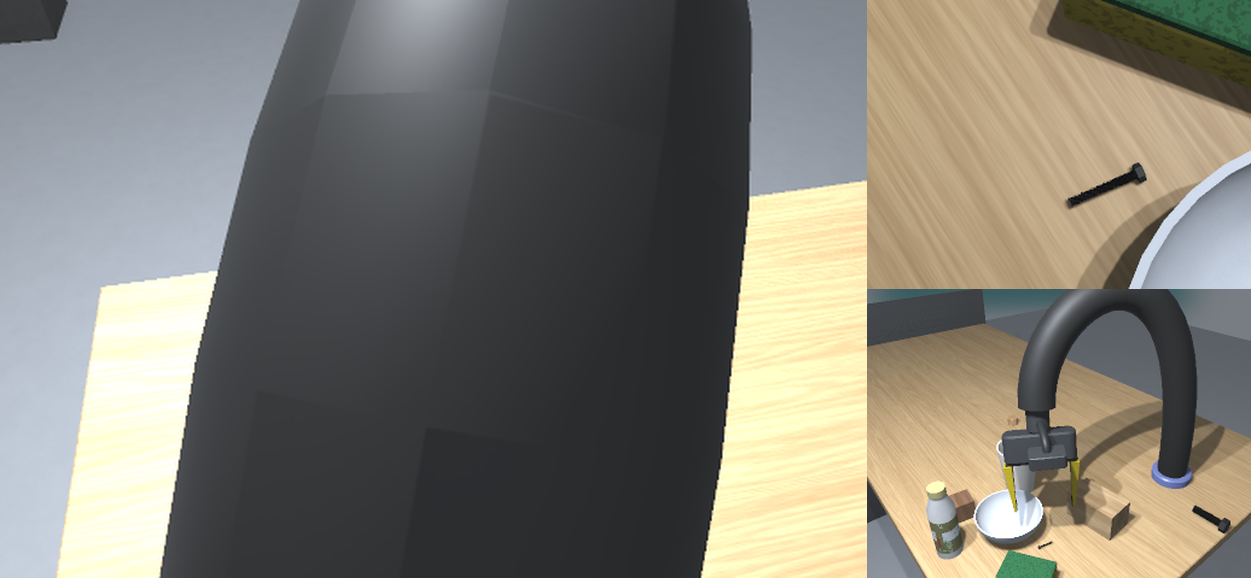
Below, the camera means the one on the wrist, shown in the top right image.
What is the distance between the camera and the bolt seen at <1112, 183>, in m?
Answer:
About 0.175 m
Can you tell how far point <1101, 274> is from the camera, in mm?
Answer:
About 175 mm
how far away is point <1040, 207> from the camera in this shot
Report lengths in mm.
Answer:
About 180 mm
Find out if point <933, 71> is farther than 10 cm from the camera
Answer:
Yes
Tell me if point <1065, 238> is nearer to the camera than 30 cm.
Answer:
Yes
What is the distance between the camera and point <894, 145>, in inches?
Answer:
About 7.3 in
